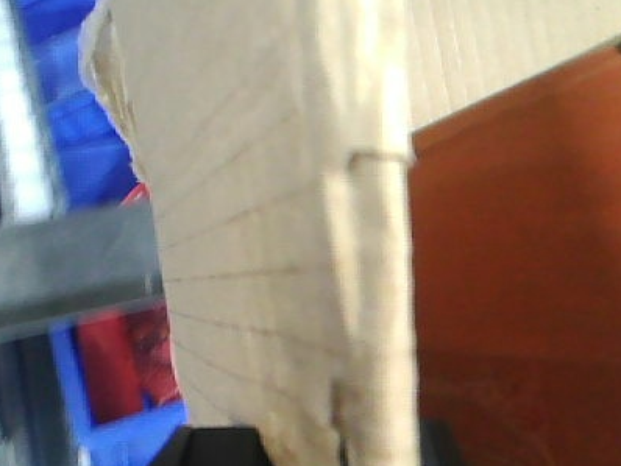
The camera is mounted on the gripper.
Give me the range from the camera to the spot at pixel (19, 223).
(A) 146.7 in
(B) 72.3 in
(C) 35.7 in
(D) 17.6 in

D

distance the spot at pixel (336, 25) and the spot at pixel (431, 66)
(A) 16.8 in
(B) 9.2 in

B

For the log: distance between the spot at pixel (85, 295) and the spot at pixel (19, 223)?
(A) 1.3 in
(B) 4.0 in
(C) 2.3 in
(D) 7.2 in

C

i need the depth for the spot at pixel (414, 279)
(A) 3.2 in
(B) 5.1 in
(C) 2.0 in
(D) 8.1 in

D

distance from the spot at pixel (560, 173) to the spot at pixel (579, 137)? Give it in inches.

0.4 in

